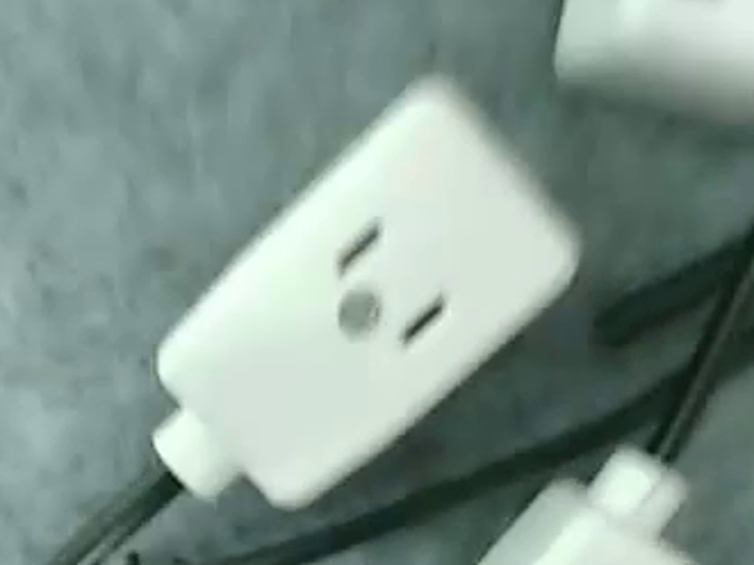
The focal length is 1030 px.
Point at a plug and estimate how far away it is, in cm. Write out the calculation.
Position in the image: (424, 247)
Edges: (171, 470), (519, 162)
Apparent span = sqrt((519 - 171)^2 + (470 - 162)^2) = 465 px
True span ≈ 5.8 cm
Distance = focal length * true span / apparent span = 1030 * 5.8 / 465 = 12.8 cm
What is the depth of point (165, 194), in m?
0.144
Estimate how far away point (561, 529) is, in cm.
13.4
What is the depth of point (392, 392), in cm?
13.2
